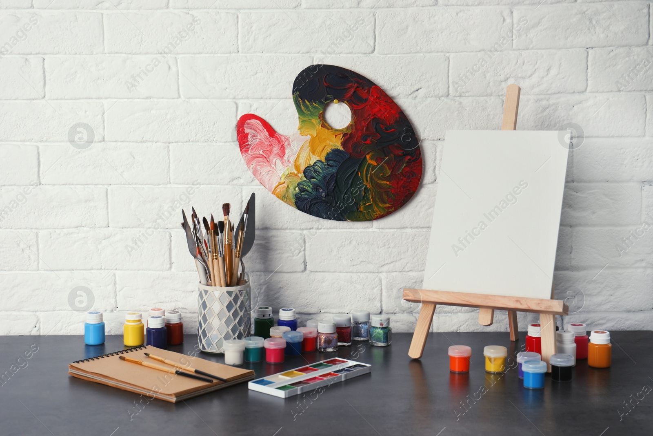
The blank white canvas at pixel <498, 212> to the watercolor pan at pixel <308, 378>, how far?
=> Around 37 cm.
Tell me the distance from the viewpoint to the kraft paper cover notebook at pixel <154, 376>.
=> Around 118 cm.
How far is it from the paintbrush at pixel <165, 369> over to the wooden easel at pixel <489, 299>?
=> Around 47 cm.
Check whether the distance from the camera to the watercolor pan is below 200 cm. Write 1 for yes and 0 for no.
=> 1
